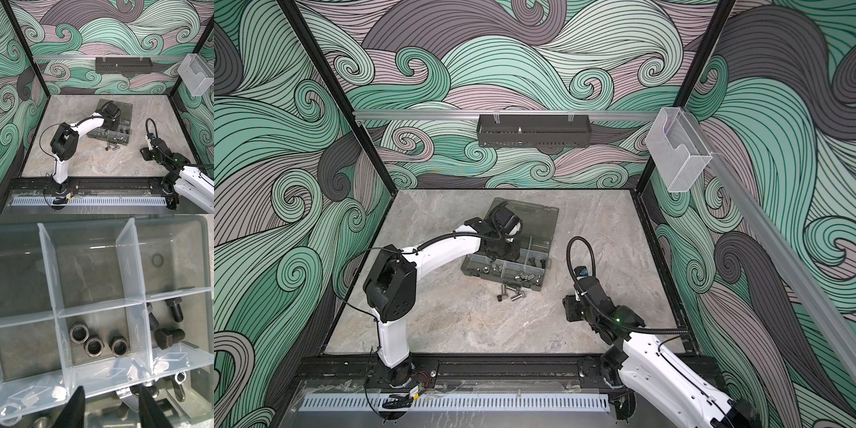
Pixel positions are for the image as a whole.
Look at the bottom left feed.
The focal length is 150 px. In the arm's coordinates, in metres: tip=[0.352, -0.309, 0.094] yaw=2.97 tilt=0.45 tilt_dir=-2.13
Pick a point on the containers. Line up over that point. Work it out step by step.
Containers: pixel (205, 270)
Where the gripper would land: (98, 354)
Error right in the image ≈ 0.103 m
Error up in the image ≈ 0.084 m
Image right, in the arm's axes = (cos(yaw), sin(yaw)) = (cos(2.97), sin(2.97)) = (-0.985, 0.171)
Image up, in the arm's axes = (-sin(yaw), cos(yaw)) = (-0.171, -0.985)
Move = error right × image right + error up × image up = 0.103 × (-0.985, 0.171) + 0.084 × (-0.171, -0.985) = (-0.116, -0.065) m
Target = tip + move = (0.352, -0.309) + (-0.116, -0.065) = (0.236, -0.374) m
Length of the move = √((-0.116)² + (-0.065)²) = 0.133 m
Lined up before the move (within 0.02 m)? 0.133 ≥ 0.02, so no
